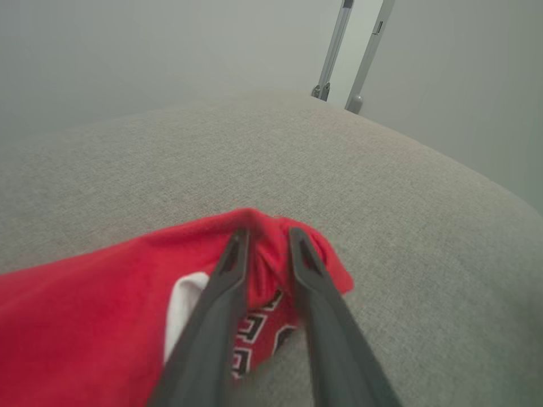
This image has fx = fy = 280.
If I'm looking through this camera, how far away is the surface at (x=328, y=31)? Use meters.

about 0.883 m

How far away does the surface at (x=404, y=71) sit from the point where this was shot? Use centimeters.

about 82.1 cm

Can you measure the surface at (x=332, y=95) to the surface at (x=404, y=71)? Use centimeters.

about 27.8 cm

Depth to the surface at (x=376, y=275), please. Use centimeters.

about 18.6 cm

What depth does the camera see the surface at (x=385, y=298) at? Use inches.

about 6.9 in

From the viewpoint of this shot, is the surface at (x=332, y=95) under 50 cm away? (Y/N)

N

